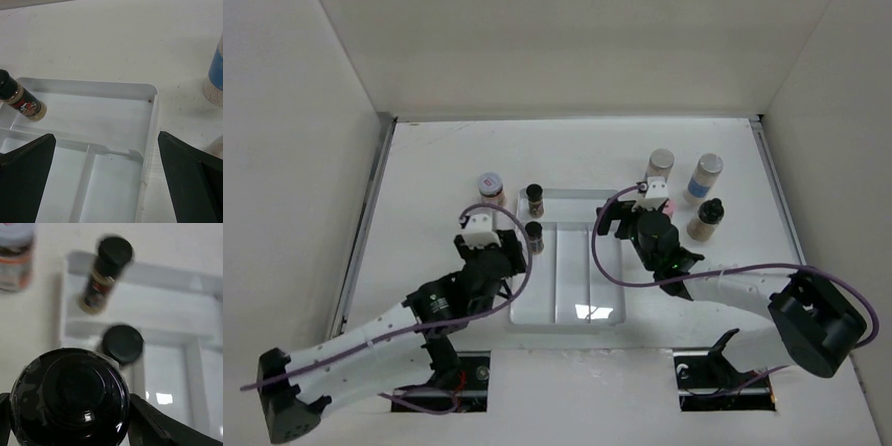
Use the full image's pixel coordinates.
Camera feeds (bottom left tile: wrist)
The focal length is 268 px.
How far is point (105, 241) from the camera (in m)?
0.278
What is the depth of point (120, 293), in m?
0.390
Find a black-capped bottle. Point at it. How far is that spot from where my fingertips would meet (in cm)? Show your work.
Where the fingertips would meet: pixel (68, 400), depth: about 14.9 cm
Black-capped bottle: pixel (70, 408), depth: about 10.9 cm
Forward = object depth - fingertip depth = 10.9 - 14.9 = -4.0 cm
Right of the fingertips: about 0.2 cm
Down from the fingertips: about -0.1 cm
Distance = sqrt(forward^2 + right^2 + down^2) = sqrt((-4.0)^2 + 0.2^2 + (-0.1)^2) = 4.0 cm
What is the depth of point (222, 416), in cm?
35.9
